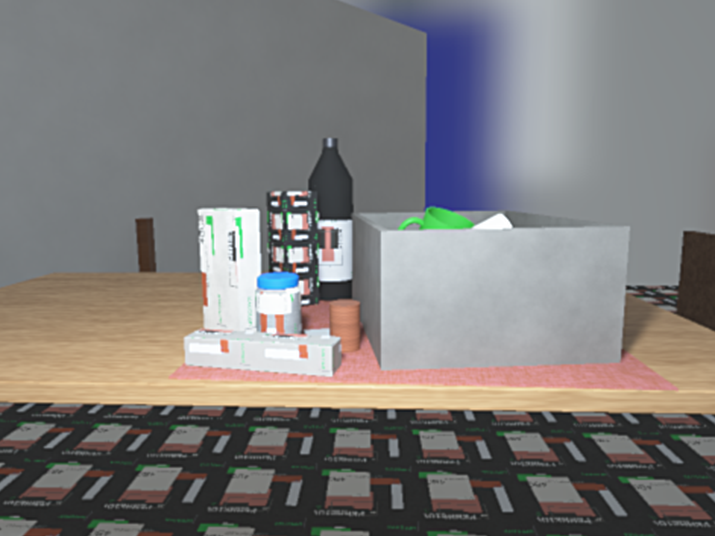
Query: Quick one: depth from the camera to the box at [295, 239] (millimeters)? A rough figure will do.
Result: 1009 mm
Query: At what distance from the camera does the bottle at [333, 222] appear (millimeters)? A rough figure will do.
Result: 1057 mm
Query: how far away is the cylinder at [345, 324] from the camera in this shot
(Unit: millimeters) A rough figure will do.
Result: 745 mm
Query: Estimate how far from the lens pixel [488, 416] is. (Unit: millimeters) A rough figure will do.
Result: 2416 mm
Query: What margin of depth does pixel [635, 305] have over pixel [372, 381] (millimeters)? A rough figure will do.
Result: 395 mm
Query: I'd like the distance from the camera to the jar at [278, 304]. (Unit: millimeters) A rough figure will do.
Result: 735 mm
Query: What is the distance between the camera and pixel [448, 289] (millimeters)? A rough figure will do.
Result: 673 mm
